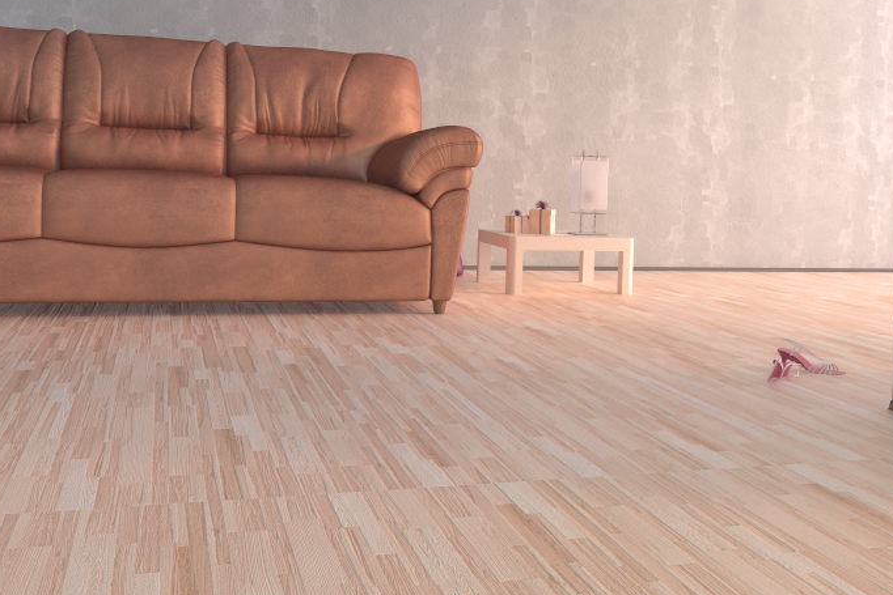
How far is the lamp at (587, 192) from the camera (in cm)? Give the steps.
Opposite edges: (584, 156), (582, 228)
True span ~ 31.8 cm
Apparent span = sqrt((584 - 582)**2 + (228 - 156)**2) = 72 px
Focal length ~ 1160 px
Depth = focal length * true span / apparent span = 1160 * 31.8 / 72 = 512.3 cm
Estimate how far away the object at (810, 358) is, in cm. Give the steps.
Opposite edges: (781, 346), (844, 375)
True span ~ 18.6 cm
Apparent span = sqrt((844 - 781)**2 + (375 - 346)**2) = 69 px
Depth = focal length * true span / apparent span = 1160 * 18.6 / 69 = 312.7 cm
